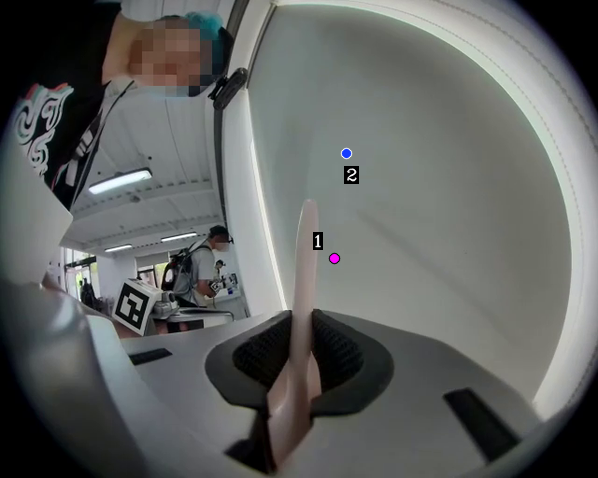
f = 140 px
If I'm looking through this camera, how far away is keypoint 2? ~21.6 centimeters
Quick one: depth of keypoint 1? ~28.1 centimeters
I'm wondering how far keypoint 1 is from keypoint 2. ~19.8 centimeters
